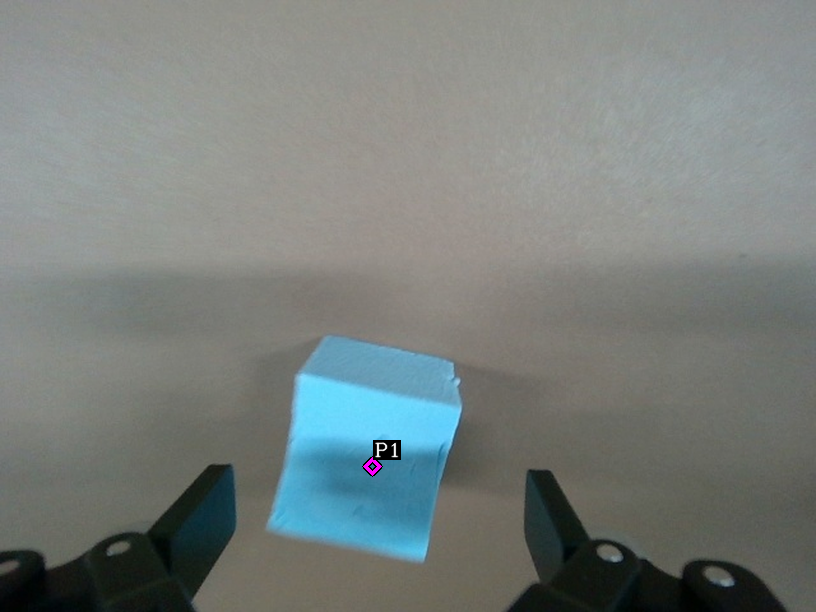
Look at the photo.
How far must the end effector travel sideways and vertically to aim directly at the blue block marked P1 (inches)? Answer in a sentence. The horizontal and vertical correction to target the blue block marked P1 is 0.1 inches left and 0.3 inches up.
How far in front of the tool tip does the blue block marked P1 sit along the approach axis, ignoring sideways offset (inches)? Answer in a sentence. The forward distance from the fingertips along the gripper's axis to the blue block marked P1 is 0.4 inches.
